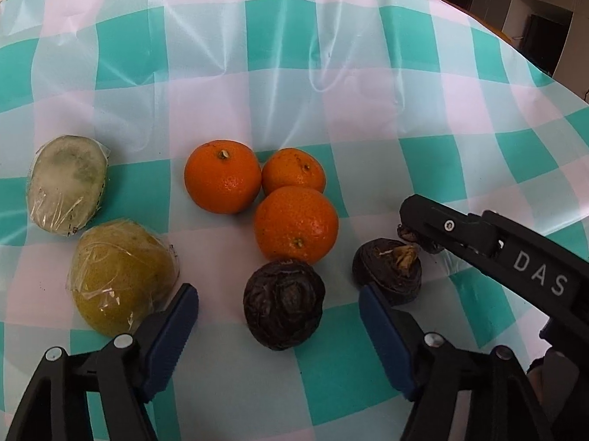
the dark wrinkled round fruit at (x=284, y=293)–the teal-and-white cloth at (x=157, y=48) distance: 6.8in
